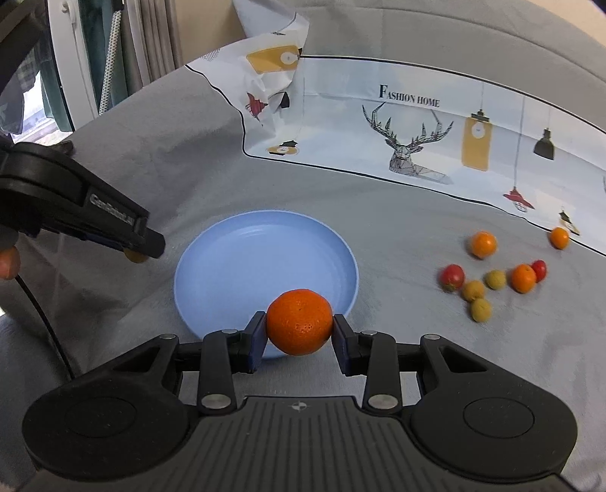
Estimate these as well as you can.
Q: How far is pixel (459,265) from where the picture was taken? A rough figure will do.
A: About 30 centimeters.
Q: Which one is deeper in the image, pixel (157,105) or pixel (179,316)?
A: Pixel (157,105).
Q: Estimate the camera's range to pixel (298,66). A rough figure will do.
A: About 51 centimeters.
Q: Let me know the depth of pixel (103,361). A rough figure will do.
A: About 22 centimeters.
